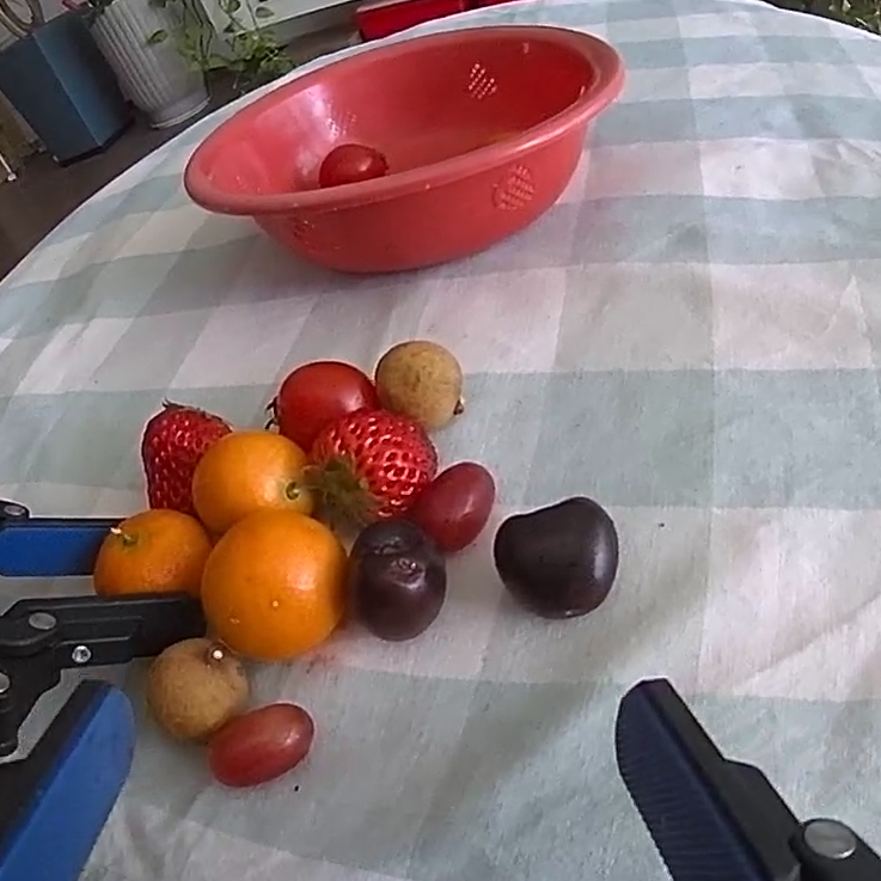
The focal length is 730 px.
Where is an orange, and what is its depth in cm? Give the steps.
Location: (277, 568)
Endpoints: (274, 509), (274, 659)
Apparent span = 659 - 509 = 150 px
True span ~ 3.8 cm
Depth = focal length * true span / apparent span = 730 * 3.8 / 150 = 18.5 cm
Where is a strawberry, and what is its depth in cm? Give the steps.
Location: (369, 459)
Endpoints: (317, 492), (428, 436)
Apparent span = sqrt((428 - 317)**2 + (492 - 436)**2) = 124 px
True span ~ 3.5 cm
Depth = focal length * true span / apparent span = 730 * 3.5 / 124 = 20.6 cm
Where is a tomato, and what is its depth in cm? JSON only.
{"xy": [270, 740], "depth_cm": 16.7}
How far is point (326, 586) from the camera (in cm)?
18.0
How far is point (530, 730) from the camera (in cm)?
15.9
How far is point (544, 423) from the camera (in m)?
0.218
